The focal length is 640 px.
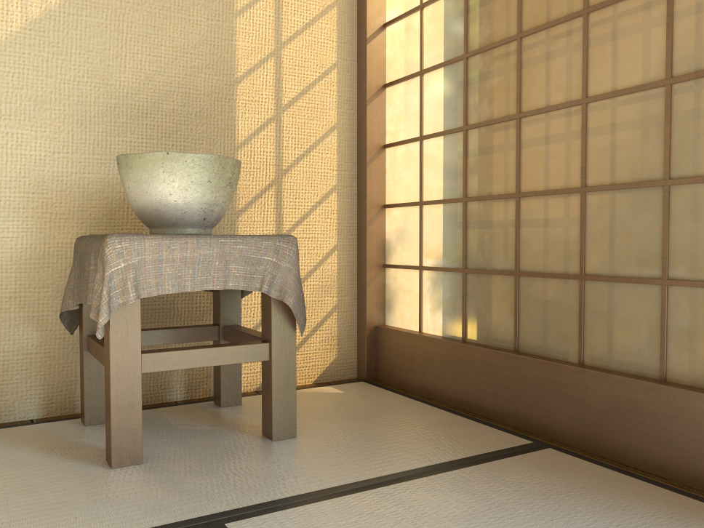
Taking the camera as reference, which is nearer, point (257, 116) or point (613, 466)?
point (613, 466)

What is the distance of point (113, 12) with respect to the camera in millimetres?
2208

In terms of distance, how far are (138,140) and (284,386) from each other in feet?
3.42

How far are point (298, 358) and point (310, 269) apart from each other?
363 millimetres

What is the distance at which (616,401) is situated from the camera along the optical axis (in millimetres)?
1699

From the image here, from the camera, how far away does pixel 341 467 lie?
164 cm

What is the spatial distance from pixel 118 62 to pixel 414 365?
1522 mm

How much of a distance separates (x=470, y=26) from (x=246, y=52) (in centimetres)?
84

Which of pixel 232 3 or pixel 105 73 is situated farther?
pixel 232 3

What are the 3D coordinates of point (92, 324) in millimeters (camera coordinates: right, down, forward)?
(-805, 189, 2002)

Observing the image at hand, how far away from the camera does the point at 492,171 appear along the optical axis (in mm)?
2153

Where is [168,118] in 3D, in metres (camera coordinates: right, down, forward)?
(-0.66, -0.52, 2.31)

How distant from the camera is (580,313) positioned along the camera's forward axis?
1.85 metres

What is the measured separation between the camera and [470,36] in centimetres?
223

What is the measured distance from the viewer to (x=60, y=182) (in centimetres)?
214

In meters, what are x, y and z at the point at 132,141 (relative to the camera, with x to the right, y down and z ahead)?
(-0.77, -0.43, 2.25)

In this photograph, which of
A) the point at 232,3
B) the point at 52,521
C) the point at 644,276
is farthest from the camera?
the point at 232,3

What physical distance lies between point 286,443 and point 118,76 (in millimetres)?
1366

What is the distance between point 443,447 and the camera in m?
1.79

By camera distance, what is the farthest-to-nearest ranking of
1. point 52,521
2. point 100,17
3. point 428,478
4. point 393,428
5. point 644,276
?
point 100,17 > point 393,428 > point 644,276 > point 428,478 > point 52,521

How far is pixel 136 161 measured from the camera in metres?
1.78

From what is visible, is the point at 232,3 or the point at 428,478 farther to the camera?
the point at 232,3

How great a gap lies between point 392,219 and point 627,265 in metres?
1.12
